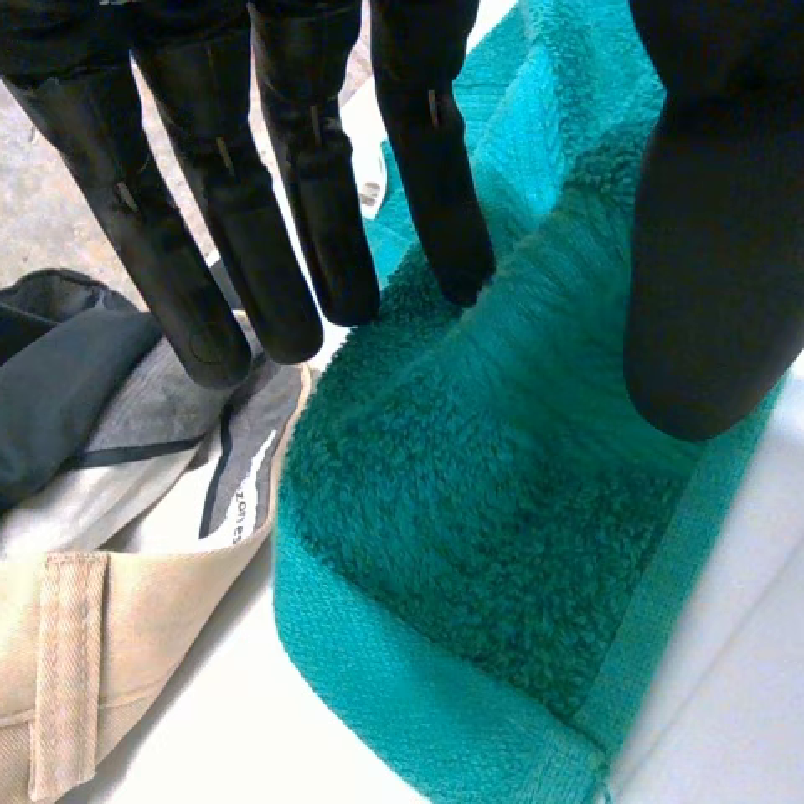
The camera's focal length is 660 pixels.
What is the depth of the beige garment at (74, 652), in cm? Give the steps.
True span ≈ 4.8 cm
Edges: (53, 553), (98, 763)
Span in pixels = sqrt((98 - 53)^2 + (763 - 553)^2) = 215 px
Depth = focal length * true span / span in pixels = 660 * 4.8 / 215 = 14.7 cm
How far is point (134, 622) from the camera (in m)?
0.150
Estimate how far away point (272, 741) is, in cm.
14.3
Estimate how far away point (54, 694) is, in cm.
14.2
